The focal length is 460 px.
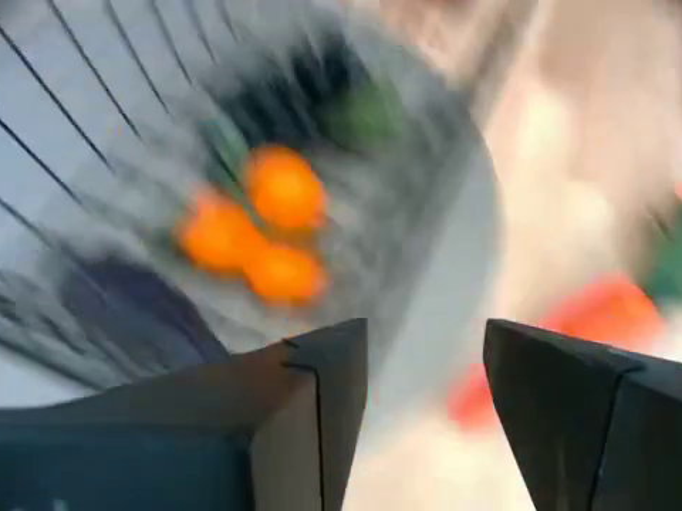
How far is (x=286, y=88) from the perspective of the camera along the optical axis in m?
0.360

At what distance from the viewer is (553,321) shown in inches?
11.26

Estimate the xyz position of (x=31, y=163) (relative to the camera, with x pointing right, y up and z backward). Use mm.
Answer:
(-198, 59, -314)

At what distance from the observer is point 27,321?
273 mm

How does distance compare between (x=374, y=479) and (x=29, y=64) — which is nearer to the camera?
(x=374, y=479)

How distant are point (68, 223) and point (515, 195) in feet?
1.002

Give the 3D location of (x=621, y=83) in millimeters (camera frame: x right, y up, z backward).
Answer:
(257, 158, -397)

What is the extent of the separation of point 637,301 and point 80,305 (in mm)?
335

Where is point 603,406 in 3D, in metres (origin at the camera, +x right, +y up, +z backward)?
(0.036, -0.021, -0.060)

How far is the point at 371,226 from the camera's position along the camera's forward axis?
32.3cm

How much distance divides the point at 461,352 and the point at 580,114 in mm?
237

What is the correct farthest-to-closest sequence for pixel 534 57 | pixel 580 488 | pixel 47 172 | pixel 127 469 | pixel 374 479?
1. pixel 534 57
2. pixel 47 172
3. pixel 374 479
4. pixel 580 488
5. pixel 127 469

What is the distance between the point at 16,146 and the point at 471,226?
1.017 ft

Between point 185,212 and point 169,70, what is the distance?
12.0cm

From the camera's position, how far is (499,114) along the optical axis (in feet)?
1.204

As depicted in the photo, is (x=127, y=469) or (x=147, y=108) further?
(x=147, y=108)

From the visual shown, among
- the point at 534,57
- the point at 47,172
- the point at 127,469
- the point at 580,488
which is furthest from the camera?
the point at 534,57

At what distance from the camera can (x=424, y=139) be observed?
0.351 meters

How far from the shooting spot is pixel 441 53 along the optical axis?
38.6 cm

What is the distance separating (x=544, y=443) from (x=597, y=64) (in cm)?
43.6

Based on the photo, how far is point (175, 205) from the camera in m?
0.319

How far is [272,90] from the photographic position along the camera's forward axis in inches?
14.11
